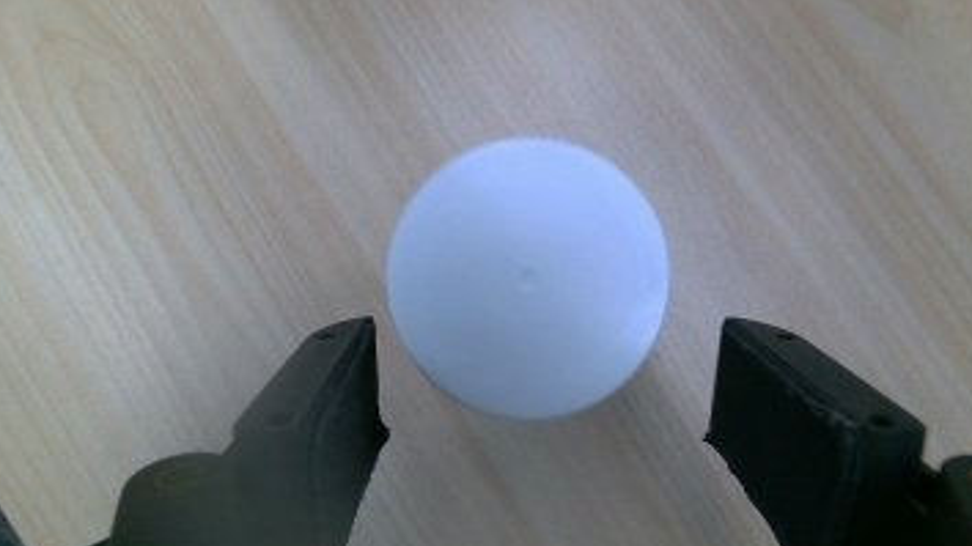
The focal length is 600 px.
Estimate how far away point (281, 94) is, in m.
0.14
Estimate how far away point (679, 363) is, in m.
0.14
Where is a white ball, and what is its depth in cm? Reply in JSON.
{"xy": [528, 251], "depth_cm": 8.5}
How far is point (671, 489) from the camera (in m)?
0.14
